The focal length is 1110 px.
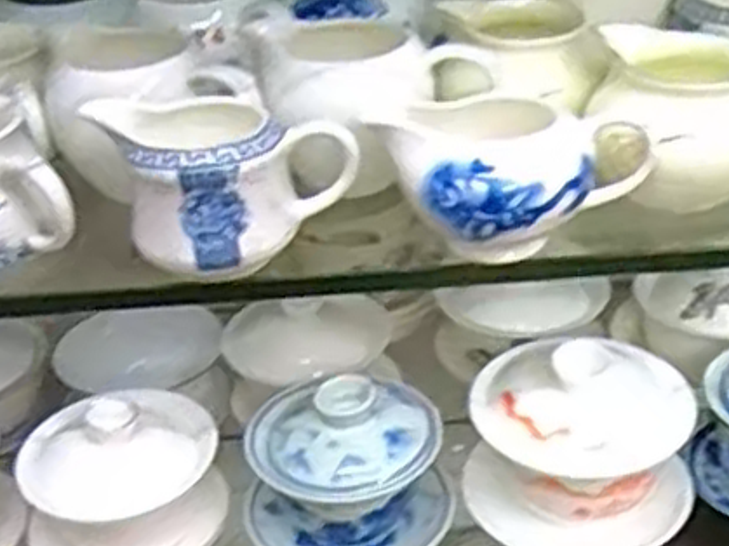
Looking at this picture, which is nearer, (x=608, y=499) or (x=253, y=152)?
(x=253, y=152)

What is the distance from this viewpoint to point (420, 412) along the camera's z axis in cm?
52.8

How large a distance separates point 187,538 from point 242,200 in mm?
195

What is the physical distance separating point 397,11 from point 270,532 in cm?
27.1

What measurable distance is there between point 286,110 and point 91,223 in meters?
0.156

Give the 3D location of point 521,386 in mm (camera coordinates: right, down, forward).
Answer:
(76, 56, 539)

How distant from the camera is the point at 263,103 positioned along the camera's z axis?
1.588 ft

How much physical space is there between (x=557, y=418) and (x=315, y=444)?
0.114m

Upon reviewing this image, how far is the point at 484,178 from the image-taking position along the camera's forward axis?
423 millimetres

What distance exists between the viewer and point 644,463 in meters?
0.503

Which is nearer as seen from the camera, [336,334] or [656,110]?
[656,110]

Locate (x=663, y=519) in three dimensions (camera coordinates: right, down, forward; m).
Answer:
(0.146, 0.120, 0.536)

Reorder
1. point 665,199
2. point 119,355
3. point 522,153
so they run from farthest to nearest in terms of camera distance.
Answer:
point 119,355
point 665,199
point 522,153

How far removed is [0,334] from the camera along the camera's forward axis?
2.063ft

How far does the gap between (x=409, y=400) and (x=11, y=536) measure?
21.9cm

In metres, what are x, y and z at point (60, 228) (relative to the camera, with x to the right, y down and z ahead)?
(-0.127, -0.018, 0.462)

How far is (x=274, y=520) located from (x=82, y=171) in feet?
0.647

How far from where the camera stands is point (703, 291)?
605 mm

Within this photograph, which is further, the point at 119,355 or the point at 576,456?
the point at 119,355

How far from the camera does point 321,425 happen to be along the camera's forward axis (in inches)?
20.45

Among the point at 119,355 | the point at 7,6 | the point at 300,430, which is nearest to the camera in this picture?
the point at 300,430

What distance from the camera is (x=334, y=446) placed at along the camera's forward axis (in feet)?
1.685

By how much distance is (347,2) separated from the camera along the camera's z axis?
55.3 cm
